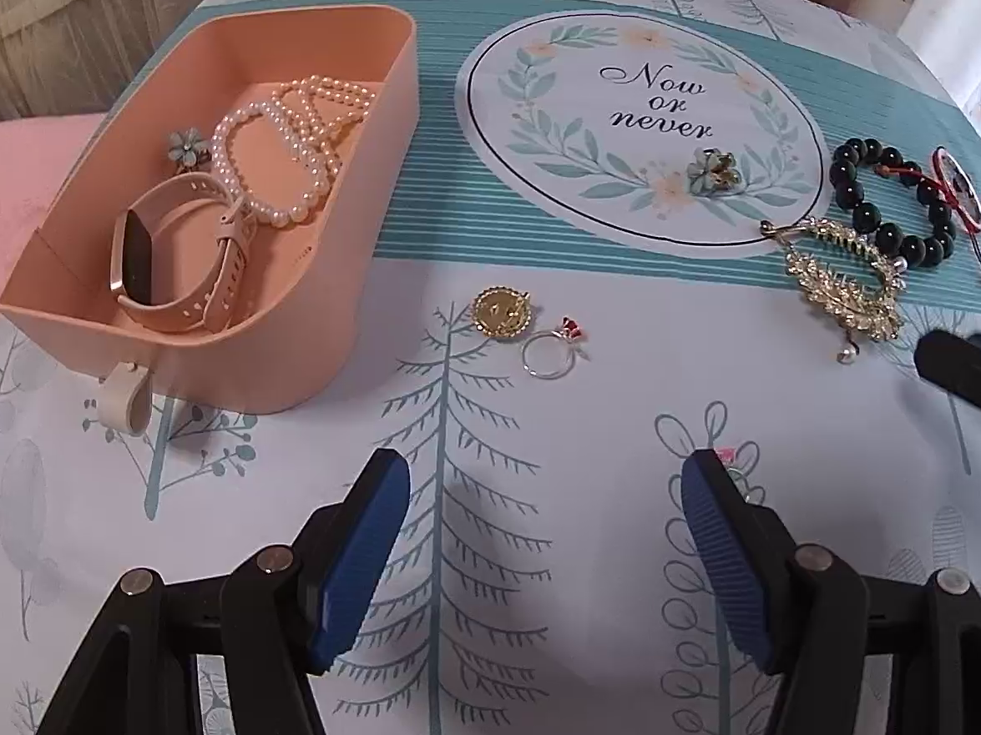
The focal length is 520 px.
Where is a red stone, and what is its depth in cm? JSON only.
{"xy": [553, 350], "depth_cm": 17.2}
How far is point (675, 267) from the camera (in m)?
0.196
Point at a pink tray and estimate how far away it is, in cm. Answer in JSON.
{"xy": [344, 259], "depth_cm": 15.1}
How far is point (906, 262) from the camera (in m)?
0.211
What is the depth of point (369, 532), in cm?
8.9
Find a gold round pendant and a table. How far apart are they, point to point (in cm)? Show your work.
Gold round pendant: pixel (504, 313), depth ~ 17.3 cm
Table: pixel (853, 426), depth ~ 17.0 cm
Difference across the image ~ 13.9 cm
Depth difference = 17.3 - 17.0 = 0.3 cm
Total distance = sqrt(difference across the image**2 + depth difference**2) = sqrt(13.9**2 + 0.3**2) = 13.9 cm
